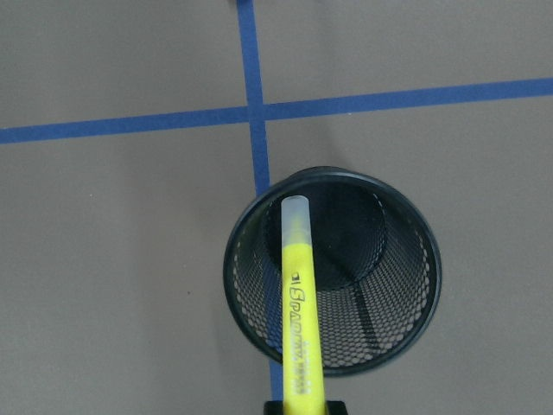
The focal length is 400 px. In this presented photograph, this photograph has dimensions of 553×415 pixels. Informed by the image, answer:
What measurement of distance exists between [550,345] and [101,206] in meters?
0.31

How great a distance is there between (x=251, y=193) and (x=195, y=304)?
0.09 m

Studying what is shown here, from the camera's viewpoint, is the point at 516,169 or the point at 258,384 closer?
the point at 516,169

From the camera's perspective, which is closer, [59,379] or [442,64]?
[442,64]

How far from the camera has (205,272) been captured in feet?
0.89

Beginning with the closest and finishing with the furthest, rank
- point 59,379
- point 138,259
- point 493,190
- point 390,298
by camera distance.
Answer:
point 390,298, point 493,190, point 138,259, point 59,379

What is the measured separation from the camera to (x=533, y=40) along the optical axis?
0.23 m

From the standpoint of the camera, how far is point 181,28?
0.808ft

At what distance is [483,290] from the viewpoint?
10.02 inches

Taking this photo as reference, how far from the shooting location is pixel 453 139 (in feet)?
0.79

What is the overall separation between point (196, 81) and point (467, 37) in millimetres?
163

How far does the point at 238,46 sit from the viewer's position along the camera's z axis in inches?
9.64

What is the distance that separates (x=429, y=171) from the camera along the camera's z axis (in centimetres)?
24.6

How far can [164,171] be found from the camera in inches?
10.33

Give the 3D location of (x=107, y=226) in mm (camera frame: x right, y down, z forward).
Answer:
(-115, 11, 272)

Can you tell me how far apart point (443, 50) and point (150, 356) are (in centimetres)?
27.7

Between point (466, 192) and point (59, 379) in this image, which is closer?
point (466, 192)

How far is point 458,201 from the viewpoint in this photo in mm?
247

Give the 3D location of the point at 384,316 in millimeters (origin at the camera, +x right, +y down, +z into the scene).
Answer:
(58, 58, 215)

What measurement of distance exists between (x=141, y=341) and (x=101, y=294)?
0.142 ft

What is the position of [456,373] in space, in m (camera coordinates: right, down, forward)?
(0.119, 0.108, 0.265)

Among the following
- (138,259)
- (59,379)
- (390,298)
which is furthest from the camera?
(59,379)

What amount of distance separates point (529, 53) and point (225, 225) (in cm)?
20.8
